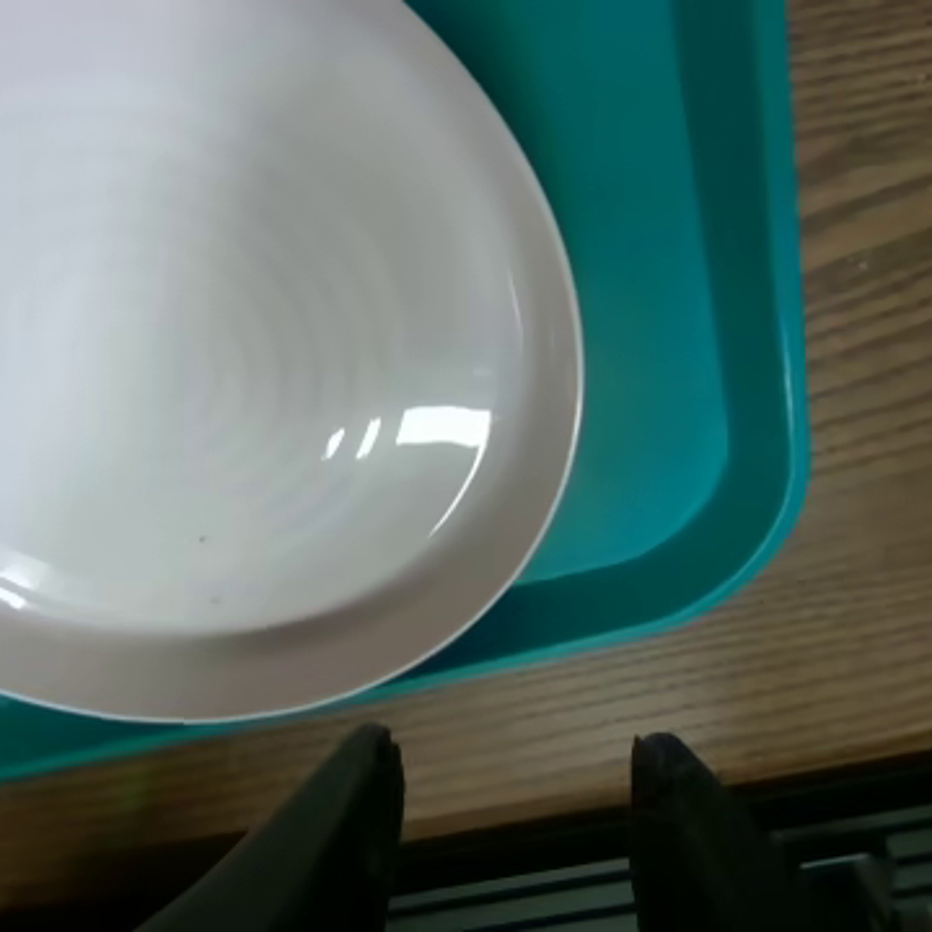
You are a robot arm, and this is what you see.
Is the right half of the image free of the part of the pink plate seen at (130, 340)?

yes

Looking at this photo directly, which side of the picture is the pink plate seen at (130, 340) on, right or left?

left

